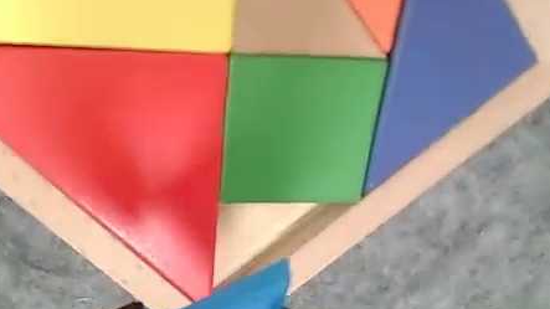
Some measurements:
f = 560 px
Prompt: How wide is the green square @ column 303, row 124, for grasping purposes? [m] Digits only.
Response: 0.035

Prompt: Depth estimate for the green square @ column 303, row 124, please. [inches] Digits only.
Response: 5.1

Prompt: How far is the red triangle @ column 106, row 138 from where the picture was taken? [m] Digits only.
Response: 0.129

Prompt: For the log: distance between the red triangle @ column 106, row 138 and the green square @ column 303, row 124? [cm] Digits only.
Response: 4.6

